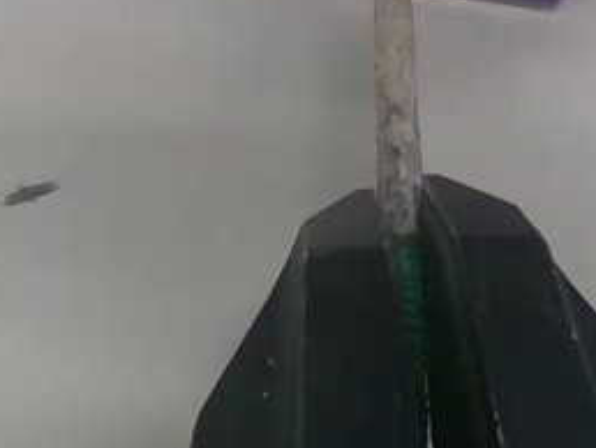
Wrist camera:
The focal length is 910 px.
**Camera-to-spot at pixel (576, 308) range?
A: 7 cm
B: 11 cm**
A: 7 cm

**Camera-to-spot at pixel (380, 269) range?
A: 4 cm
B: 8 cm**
B: 8 cm

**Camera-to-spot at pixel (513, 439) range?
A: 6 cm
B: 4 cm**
A: 6 cm

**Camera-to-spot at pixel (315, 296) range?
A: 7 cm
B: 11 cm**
A: 7 cm

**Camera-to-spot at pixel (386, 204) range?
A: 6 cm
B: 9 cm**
B: 9 cm

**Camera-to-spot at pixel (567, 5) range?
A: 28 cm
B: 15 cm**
B: 15 cm

